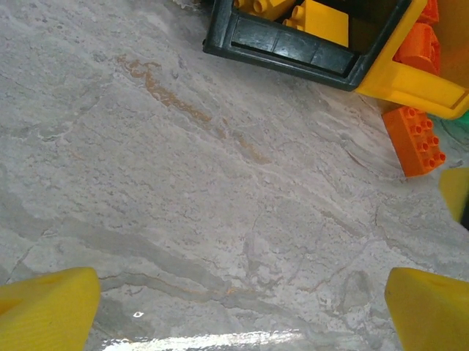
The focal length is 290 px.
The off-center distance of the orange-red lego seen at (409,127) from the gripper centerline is 0.146 metres to the right.
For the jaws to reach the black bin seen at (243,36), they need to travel 0.001 metres to the right, 0.073 metres up and 0.128 metres forward.
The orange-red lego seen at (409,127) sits 0.249 metres from the camera.
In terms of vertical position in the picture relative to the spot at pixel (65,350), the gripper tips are further up.
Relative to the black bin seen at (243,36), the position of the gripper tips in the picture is lower.
